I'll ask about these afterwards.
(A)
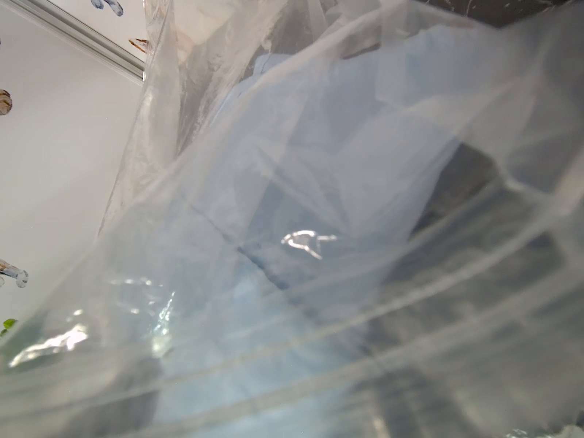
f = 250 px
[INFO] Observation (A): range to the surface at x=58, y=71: 19.5 inches
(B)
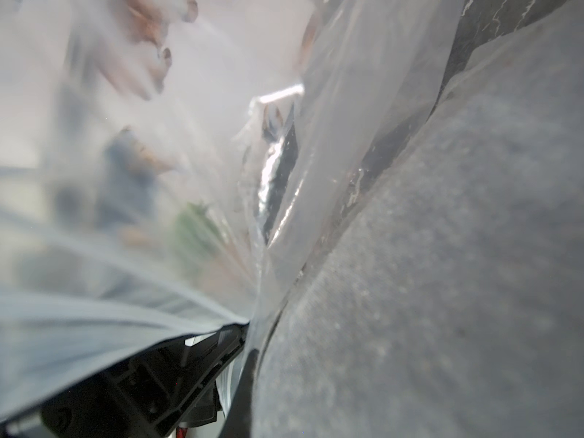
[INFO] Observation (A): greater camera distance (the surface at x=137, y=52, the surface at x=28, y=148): the surface at x=137, y=52
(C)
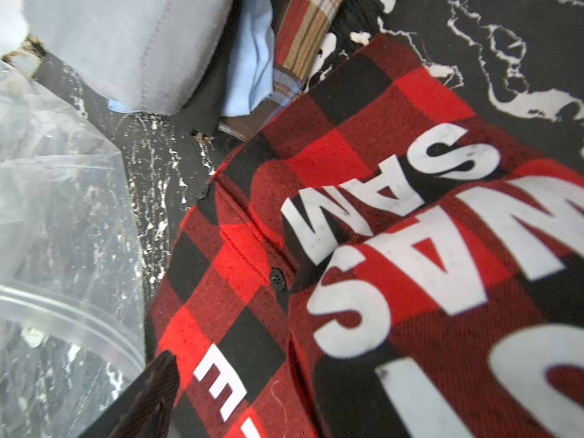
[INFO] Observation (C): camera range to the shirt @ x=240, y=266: 6.8 inches
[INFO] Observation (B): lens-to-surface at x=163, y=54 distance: 21.3 inches
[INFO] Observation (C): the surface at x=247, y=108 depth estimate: 7.5 inches
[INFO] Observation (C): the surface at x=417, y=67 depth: 6.4 inches
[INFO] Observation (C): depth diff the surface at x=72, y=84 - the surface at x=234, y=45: 7.5 inches
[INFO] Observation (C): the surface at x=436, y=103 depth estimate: 6.2 inches
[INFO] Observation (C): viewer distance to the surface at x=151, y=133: 10.4 inches
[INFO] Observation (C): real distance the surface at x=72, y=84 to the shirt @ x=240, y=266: 16.8 inches
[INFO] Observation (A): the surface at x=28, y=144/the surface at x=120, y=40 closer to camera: the surface at x=28, y=144
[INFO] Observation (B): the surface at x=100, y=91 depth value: 19.7 inches
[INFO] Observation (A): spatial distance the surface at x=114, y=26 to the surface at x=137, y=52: 2.7 inches
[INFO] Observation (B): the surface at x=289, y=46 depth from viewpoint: 26.4 inches
